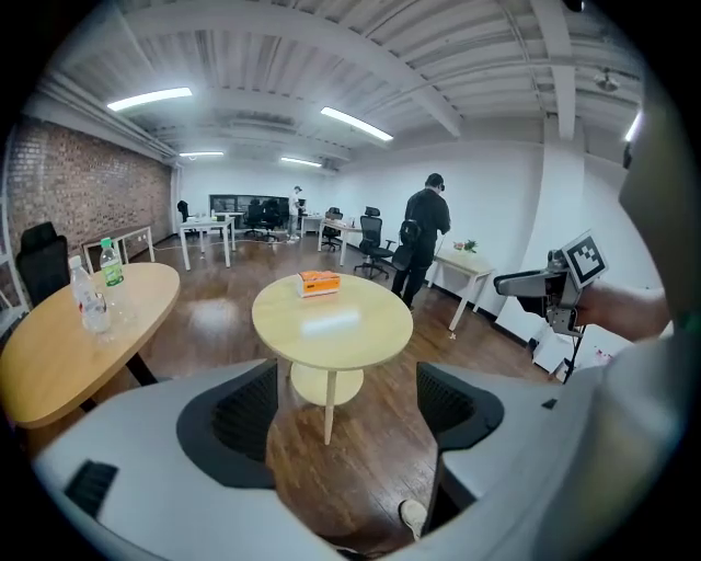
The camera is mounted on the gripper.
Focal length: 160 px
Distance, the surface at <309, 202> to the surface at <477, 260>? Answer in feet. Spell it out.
Eighteen feet.
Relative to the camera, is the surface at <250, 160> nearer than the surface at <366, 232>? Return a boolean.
False
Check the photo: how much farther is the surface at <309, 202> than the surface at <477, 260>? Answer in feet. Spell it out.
Twelve feet.
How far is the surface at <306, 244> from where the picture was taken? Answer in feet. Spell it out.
Fifteen feet.
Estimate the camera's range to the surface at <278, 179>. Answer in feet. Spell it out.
Sixteen feet.
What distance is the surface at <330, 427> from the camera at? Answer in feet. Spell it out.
Two feet.
